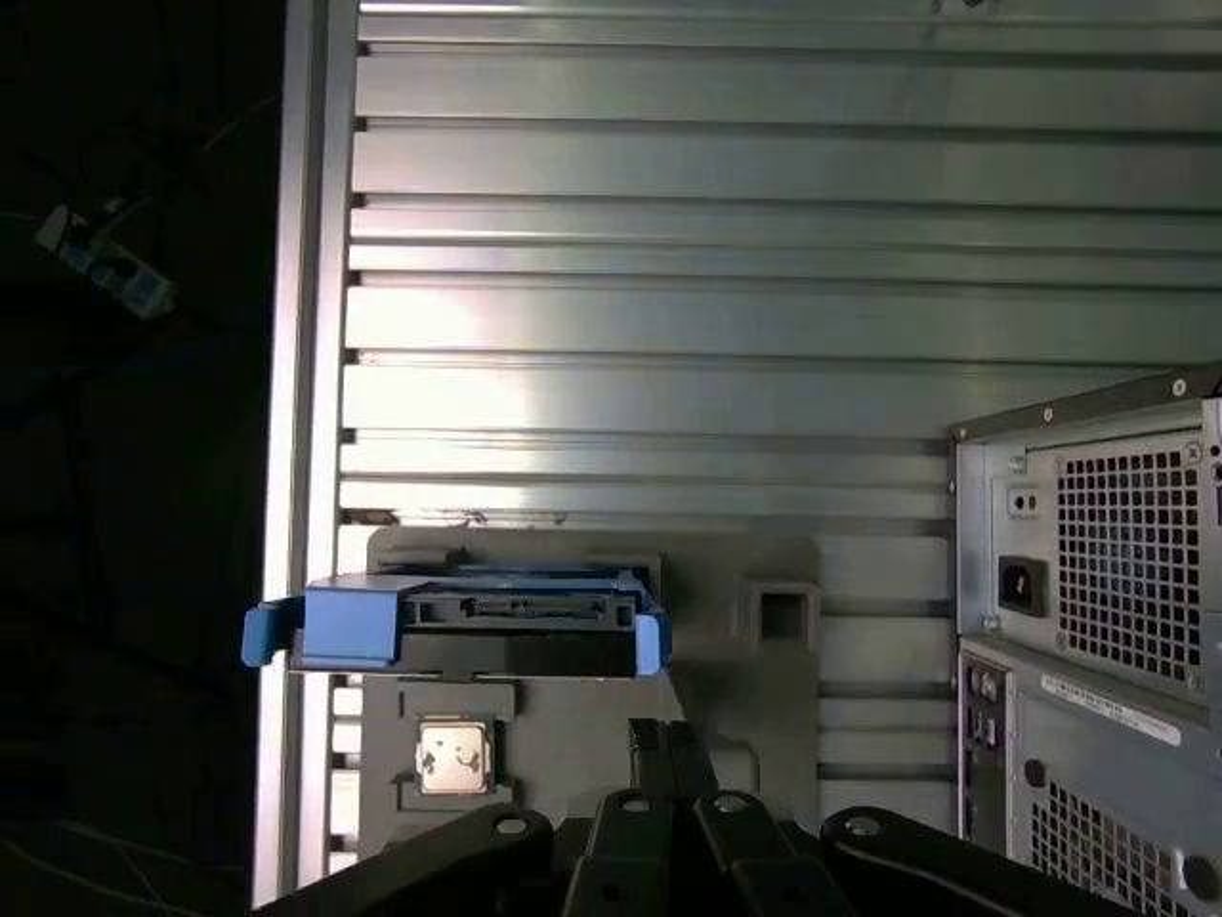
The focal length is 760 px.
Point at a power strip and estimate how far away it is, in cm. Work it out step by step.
Pixel: (100, 258)
Endpoints: (46, 220), (171, 311)
Size in pixels = √((171 − 46)² + (311 − 220)²) = 155 px
Real size ≈ 25.6 cm
Depth = focal length × real size / size in pixels = 760 × 25.6 / 155 = 125.5 cm
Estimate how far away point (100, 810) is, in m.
1.192
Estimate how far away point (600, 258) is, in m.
0.379
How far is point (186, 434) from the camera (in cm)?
120.9
